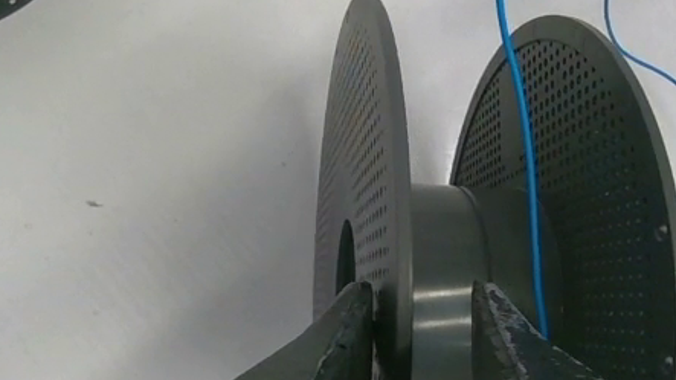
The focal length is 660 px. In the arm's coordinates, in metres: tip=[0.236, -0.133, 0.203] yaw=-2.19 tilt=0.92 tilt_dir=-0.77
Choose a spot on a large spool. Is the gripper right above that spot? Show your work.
Large spool: pixel (409, 247)
Where the gripper would land: (363, 264)
Gap right in the image ≈ -0.007 m (measured parallel to the ground, though from here the point appears right of the landing spot)
Gap up in the image ≈ 0.012 m
Image right, in the arm's axes = (cos(yaw), sin(yaw)) = (cos(-2.19), sin(-2.19)) = (-0.580, -0.814)
Image up, in the arm's axes = (-sin(yaw), cos(yaw)) = (0.814, -0.580)
Move = gap right × image right + gap up × image up = -0.007 × (-0.580, -0.814) + 0.012 × (0.814, -0.580) = (0.014, -0.001) m
New position = tip + move = (0.236, -0.133) + (0.014, -0.001) = (0.250, -0.134) m
Length of the move = √(0.014² + (-0.001)²) = 0.014 m
Lined up (within 0.02 m)? 0.014 < 0.02, so yes
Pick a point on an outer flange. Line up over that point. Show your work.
Outer flange: pixel (365, 183)
Where the gripper would land: (363, 264)
Gap right in the image ≈ -0.013 m
Gap up in the image ≈ 0.027 m
Image right, in the arm's axes = (cos(yaw), sin(yaw)) = (cos(-2.19), sin(-2.19)) = (-0.580, -0.814)
Image up, in the arm's axes = (-sin(yaw), cos(yaw)) = (0.814, -0.580)
Move = gap right × image right + gap up × image up = -0.013 × (-0.580, -0.814) + 0.027 × (0.814, -0.580) = (0.030, -0.005) m
New position = tip + move = (0.236, -0.133) + (0.030, -0.005) = (0.266, -0.138) m
Length of the move = √(0.030² + (-0.005)²) = 0.030 m
Lined up before moving (within 0.02 m)? 0.030 ≥ 0.02, so no
